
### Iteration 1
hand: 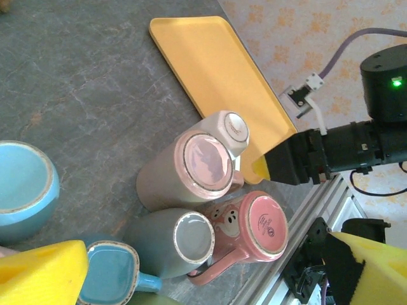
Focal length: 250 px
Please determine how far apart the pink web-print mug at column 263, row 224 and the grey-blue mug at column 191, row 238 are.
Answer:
The distance is about 0.103 m.

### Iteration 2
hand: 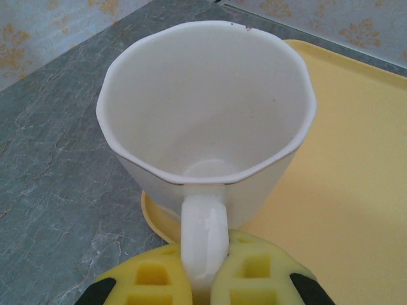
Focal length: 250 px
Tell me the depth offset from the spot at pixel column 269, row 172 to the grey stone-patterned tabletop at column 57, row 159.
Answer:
About 0.140 m further away.

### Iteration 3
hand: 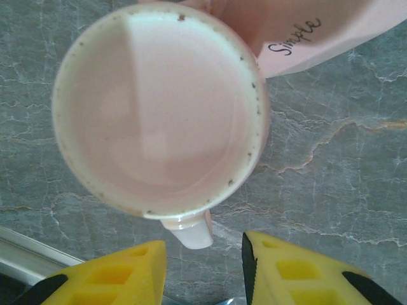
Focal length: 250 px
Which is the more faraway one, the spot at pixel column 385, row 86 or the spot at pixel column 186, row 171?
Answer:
The spot at pixel column 385, row 86, it's more distant.
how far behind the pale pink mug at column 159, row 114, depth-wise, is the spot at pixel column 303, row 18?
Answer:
That's about 0.023 m.
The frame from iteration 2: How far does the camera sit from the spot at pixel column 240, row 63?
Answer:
Roughly 0.122 m from the viewpoint.
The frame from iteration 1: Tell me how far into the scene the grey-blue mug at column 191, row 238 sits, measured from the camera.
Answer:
Somewhere near 0.257 m.
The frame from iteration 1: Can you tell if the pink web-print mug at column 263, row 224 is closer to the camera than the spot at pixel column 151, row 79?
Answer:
yes
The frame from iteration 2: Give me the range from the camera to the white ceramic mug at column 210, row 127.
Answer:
Looks like 0.153 m.
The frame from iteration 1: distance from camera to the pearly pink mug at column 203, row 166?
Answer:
It's roughly 0.285 m from the lens.
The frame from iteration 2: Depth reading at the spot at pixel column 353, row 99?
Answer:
It's 0.254 m away.
